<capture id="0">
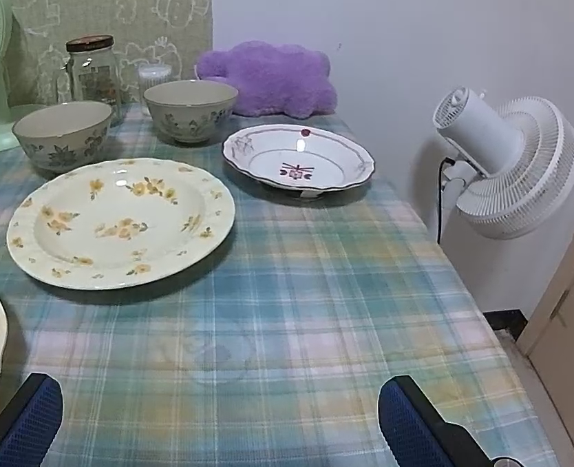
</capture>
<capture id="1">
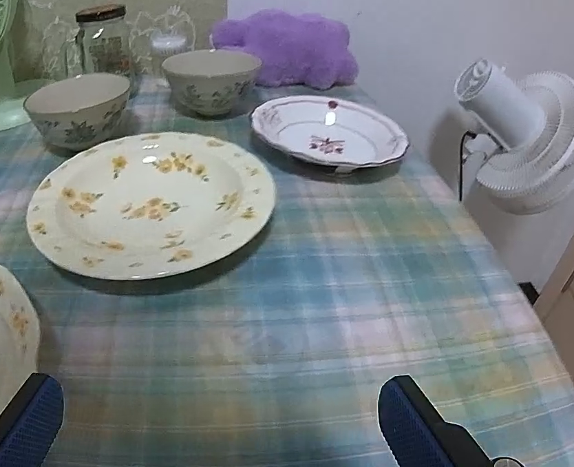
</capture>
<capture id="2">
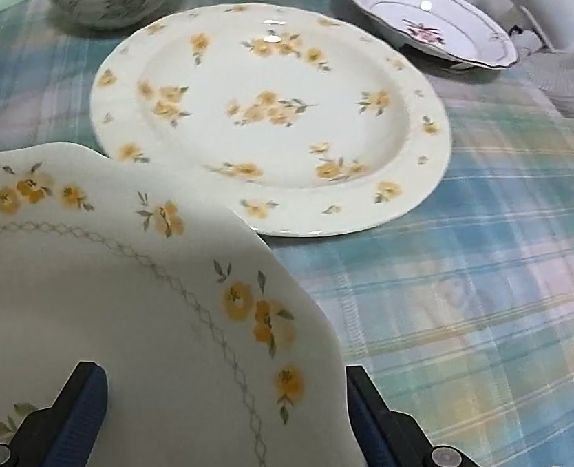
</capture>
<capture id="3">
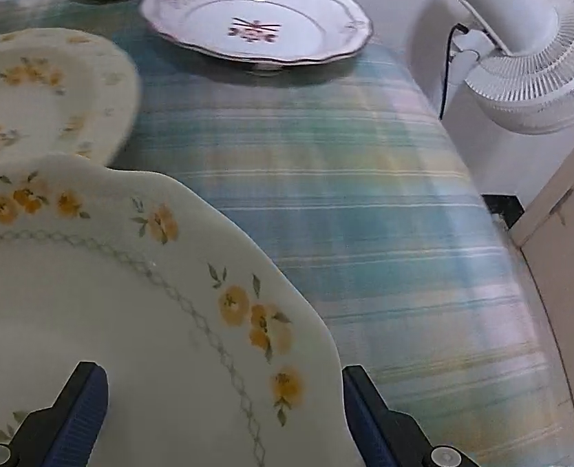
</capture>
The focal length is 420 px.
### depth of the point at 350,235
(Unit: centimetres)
Approximately 21.7 cm.

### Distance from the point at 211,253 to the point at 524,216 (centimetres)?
Approximately 129.8 cm.

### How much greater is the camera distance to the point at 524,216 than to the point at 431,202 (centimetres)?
Approximately 92.7 cm.

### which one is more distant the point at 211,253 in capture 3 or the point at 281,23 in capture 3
The point at 281,23 in capture 3.

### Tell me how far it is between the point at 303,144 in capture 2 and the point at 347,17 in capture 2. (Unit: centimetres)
Approximately 19.9 cm.

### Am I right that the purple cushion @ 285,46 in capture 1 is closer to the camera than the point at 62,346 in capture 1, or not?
No.

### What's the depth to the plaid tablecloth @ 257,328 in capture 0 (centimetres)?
Approximately 29.8 cm.

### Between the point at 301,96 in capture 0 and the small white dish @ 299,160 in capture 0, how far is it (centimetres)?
Approximately 17.9 cm.

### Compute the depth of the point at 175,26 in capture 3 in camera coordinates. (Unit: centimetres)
Approximately 28.4 cm.

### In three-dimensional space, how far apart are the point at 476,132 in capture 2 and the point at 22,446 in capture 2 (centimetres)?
Approximately 32.1 cm.

